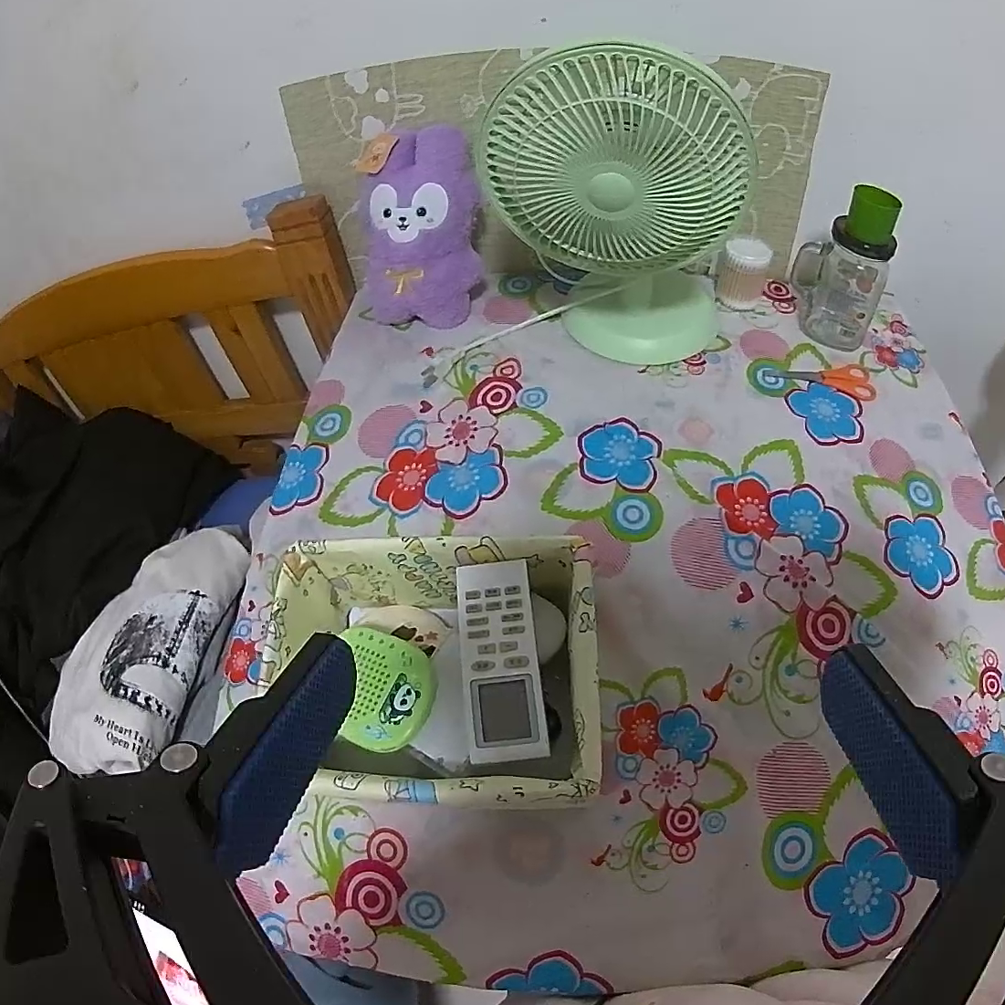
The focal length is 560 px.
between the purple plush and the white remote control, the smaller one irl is the white remote control.
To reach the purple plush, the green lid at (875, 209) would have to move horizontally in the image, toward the left.
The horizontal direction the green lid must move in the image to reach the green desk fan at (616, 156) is left.
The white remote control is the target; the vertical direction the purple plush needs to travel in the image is down.
